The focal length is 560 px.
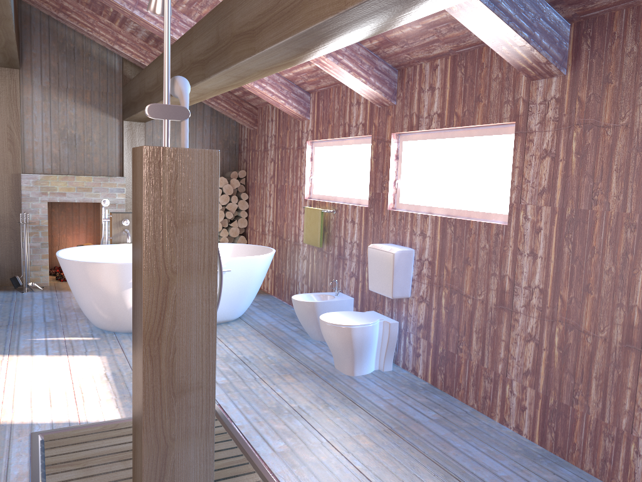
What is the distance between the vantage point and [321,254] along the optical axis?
17.6ft

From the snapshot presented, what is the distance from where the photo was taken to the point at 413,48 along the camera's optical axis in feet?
12.2

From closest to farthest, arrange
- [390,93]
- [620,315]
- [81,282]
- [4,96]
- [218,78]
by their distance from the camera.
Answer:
[620,315], [218,78], [390,93], [81,282], [4,96]

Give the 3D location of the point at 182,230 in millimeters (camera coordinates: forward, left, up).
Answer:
(1897, 472, 35)

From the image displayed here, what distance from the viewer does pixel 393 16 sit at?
1.99 metres

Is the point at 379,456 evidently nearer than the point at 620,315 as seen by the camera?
No

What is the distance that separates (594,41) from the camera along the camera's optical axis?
2.67 metres

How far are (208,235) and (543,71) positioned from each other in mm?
1987

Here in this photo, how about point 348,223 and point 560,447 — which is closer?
point 560,447

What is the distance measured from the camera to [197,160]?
1890mm

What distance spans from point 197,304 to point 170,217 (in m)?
0.32

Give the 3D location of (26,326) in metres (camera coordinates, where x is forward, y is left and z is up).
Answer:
(4.87, 2.58, -0.74)

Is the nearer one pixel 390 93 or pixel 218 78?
pixel 218 78

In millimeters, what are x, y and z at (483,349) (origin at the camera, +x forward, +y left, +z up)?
(3385, -987, -662)

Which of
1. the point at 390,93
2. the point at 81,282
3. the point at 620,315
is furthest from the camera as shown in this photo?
the point at 81,282

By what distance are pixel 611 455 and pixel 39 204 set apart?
6106 millimetres

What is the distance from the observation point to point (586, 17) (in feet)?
8.82

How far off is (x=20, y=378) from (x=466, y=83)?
3.47 m

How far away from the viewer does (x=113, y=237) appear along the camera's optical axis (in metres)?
5.57

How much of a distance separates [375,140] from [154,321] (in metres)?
2.95

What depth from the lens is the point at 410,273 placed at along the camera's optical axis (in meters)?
4.01

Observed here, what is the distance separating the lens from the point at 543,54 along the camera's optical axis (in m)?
2.73

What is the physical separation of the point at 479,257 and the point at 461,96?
1.03 metres
